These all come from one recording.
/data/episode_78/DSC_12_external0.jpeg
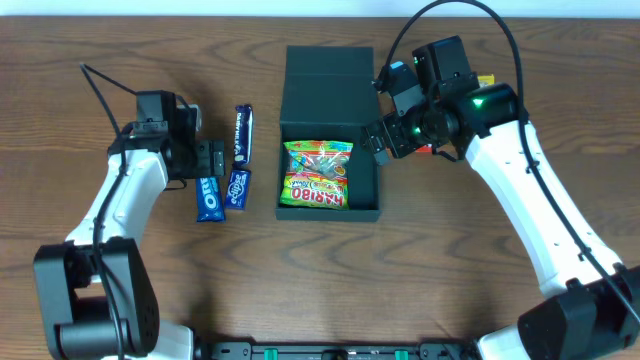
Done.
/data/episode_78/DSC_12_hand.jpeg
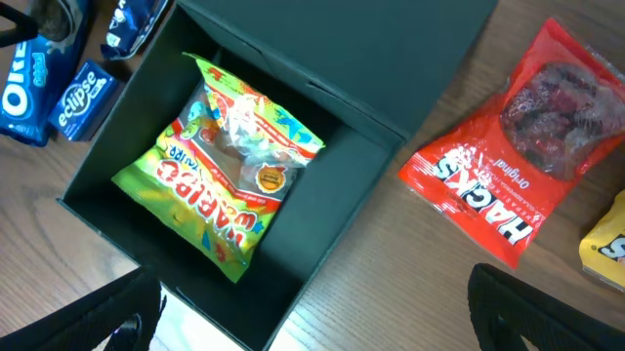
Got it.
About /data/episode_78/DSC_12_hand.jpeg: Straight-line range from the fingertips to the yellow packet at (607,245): 10.4 in.
